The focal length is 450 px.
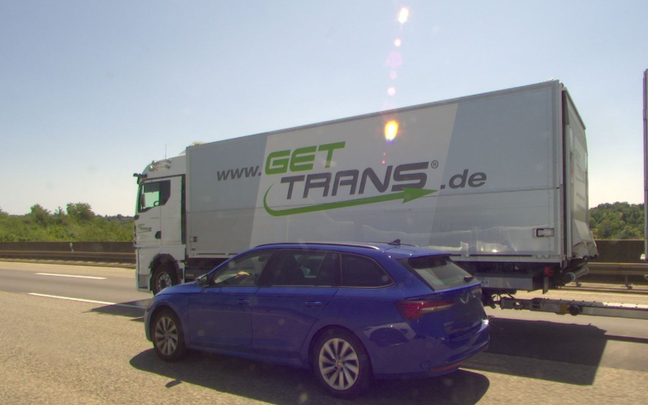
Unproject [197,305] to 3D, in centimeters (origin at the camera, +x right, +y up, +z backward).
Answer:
(-148, -118, -545)

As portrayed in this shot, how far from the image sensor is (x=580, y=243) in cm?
600

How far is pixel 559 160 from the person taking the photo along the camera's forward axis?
20.0 ft

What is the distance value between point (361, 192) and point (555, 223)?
10.7 ft

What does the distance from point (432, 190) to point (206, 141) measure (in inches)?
257

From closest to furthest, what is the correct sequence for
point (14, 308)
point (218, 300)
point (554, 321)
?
point (218, 300) < point (554, 321) < point (14, 308)

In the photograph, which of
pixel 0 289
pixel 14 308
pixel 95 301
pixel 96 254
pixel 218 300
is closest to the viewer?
pixel 218 300

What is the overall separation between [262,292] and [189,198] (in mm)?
6580

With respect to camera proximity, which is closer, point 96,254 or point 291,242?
point 291,242

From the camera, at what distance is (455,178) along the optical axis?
6.99 meters

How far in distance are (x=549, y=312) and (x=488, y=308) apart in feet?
9.47

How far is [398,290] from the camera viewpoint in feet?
13.3

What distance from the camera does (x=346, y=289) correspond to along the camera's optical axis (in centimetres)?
431

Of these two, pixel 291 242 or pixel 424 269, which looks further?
pixel 291 242

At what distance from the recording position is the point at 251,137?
9748 millimetres

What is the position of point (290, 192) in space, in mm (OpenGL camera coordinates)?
(-632, 192, -9020)

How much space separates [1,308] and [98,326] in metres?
4.26

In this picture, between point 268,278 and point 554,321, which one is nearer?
point 268,278

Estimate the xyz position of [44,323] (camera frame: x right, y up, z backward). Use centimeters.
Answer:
(-509, -216, -872)

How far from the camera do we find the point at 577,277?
6106mm

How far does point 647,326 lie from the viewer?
7.18m

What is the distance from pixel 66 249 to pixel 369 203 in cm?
3293

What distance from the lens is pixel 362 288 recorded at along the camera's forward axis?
13.7ft
